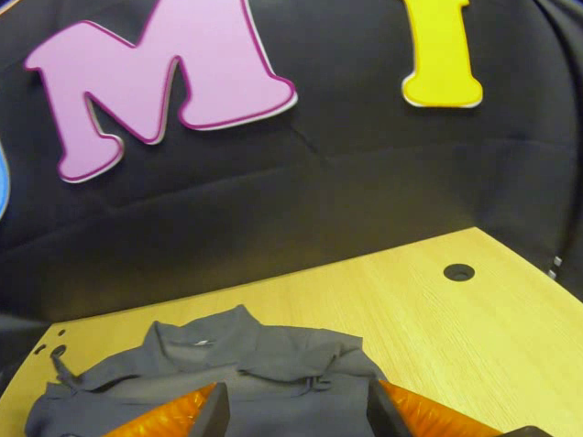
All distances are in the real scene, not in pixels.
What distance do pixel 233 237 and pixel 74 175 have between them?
0.29 metres

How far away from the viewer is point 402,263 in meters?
0.50

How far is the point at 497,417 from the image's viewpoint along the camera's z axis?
17.3cm

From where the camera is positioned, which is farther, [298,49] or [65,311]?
[65,311]

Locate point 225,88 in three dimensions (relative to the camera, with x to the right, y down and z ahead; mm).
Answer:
(-82, -193, 338)

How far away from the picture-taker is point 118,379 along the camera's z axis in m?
0.34

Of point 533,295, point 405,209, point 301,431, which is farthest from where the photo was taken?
point 405,209

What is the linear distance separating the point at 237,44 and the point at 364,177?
0.29 m

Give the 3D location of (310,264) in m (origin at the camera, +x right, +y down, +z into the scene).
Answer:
(0.036, 0.097, 0.546)

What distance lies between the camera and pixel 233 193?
1.418 ft

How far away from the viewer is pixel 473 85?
37.3 cm

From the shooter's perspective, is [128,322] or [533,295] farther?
[128,322]

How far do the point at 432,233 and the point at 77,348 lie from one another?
80.7cm

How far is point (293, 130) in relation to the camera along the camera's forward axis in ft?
1.28

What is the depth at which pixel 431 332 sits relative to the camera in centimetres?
33.1

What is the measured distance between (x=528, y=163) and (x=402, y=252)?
14.26 inches

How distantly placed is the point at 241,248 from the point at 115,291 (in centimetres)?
29.3

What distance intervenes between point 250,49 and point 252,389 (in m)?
0.47

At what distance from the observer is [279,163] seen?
41.6 cm

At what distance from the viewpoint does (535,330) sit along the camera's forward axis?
0.856 ft

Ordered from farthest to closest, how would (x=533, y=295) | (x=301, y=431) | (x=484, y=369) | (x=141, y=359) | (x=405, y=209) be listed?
(x=405, y=209), (x=141, y=359), (x=533, y=295), (x=484, y=369), (x=301, y=431)

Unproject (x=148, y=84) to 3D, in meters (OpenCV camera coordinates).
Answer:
(-0.183, -0.207, 0.315)

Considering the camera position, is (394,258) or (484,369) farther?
(394,258)
